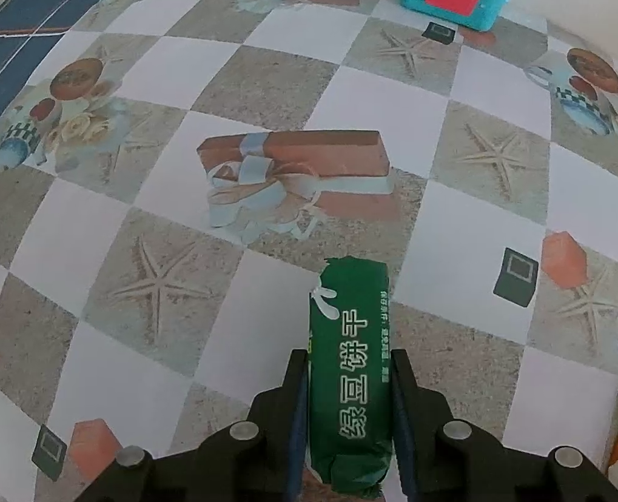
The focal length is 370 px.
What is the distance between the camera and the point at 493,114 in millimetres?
185

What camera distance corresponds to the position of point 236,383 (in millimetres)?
142

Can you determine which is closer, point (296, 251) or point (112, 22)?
point (296, 251)

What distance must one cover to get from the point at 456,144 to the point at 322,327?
126 mm

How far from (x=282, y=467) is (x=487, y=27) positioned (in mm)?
282

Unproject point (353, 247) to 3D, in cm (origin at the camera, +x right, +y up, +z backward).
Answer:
(1.9, 0.2, -16.0)

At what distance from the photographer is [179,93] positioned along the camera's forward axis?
0.642 feet

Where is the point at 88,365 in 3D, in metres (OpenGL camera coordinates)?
(-0.103, -0.051, -0.145)

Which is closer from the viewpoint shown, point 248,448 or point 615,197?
point 248,448

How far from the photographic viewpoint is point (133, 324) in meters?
0.151

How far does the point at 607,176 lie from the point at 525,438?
0.536 ft

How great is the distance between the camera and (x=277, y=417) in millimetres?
85

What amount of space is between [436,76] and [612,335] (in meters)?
0.176

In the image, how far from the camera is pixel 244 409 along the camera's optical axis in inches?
5.45

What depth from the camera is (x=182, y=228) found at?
166mm

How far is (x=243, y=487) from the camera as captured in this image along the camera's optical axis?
6.6 centimetres

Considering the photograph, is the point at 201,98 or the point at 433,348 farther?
the point at 201,98

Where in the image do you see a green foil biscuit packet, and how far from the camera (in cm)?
(350, 371), 10.3 cm
